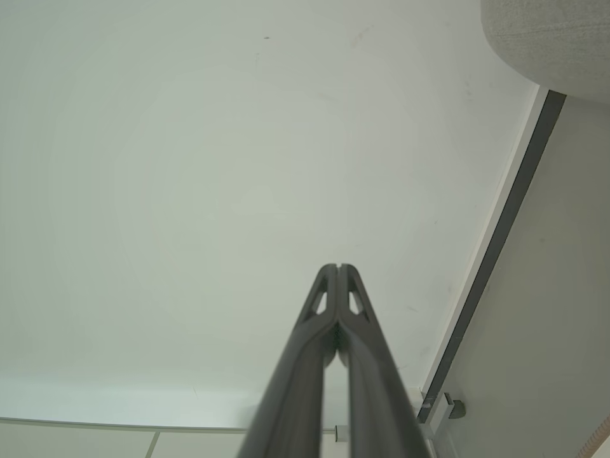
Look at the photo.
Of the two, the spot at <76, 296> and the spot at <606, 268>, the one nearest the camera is the spot at <606, 268>.
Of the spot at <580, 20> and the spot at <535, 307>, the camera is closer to the spot at <580, 20>.
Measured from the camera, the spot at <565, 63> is 0.248 m away.
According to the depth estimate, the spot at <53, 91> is 0.638 m from the camera.
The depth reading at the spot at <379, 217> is 0.734 m.
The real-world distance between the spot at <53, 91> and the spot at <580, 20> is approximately 0.803 m.
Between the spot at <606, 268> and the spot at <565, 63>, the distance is 0.414 m.
